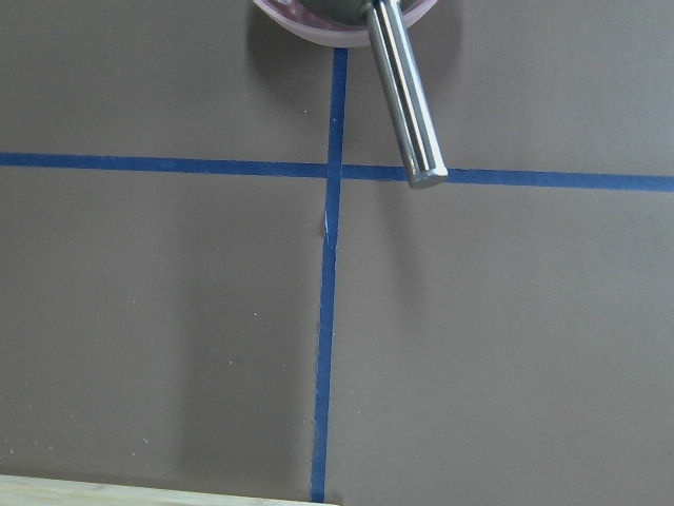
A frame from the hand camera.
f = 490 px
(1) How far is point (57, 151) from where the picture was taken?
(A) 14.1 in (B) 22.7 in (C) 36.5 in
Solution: (A) 14.1 in
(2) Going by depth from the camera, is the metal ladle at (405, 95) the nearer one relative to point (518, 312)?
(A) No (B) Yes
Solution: (B) Yes
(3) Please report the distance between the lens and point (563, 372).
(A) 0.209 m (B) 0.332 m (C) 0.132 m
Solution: (B) 0.332 m
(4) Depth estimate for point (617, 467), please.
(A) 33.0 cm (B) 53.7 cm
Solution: (A) 33.0 cm
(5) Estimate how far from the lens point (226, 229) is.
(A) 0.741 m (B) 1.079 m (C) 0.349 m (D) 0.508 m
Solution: (C) 0.349 m
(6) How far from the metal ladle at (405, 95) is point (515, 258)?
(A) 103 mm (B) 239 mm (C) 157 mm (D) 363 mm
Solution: (C) 157 mm
